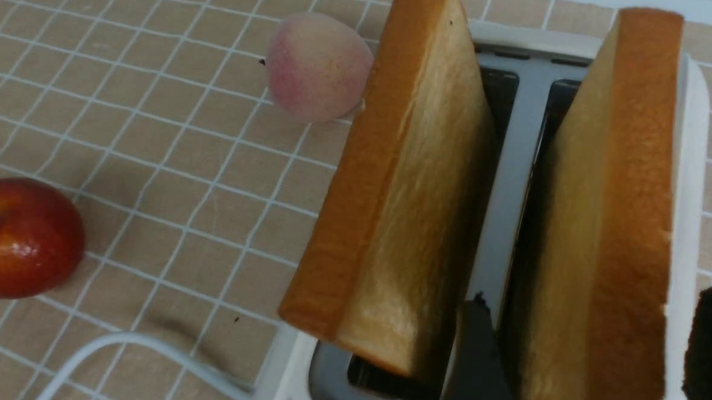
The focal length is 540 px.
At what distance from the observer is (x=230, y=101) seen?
0.450 metres

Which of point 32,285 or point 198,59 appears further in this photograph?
point 198,59

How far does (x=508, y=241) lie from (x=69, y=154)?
1.333ft

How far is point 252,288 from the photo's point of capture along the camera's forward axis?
37.4 centimetres

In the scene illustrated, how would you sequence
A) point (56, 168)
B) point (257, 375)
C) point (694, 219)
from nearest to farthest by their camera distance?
point (694, 219), point (257, 375), point (56, 168)

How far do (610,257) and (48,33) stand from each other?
0.569 meters

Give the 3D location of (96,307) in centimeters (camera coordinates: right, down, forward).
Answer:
(-18.4, 7.7, 39.5)

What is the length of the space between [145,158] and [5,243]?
13.2cm

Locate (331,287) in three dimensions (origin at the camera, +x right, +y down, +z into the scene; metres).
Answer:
(-0.005, 0.019, 0.115)

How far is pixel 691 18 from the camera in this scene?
41.6 centimetres

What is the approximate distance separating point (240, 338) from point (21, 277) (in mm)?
136

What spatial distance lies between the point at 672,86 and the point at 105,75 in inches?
18.78

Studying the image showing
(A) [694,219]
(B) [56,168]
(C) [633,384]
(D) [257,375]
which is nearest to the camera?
(C) [633,384]

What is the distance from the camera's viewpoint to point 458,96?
161 millimetres

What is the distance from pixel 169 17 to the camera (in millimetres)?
506

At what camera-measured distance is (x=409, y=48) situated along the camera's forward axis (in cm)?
13.9

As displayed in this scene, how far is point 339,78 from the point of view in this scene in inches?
13.29

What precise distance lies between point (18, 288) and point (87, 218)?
9.0 cm

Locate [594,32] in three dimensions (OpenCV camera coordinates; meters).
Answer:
(0.188, -0.132, 0.426)

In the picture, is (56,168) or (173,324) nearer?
(173,324)

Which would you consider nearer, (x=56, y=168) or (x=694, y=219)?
(x=694, y=219)

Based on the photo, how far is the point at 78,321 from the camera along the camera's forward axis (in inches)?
15.50

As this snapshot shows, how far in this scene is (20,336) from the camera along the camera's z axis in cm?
40.0
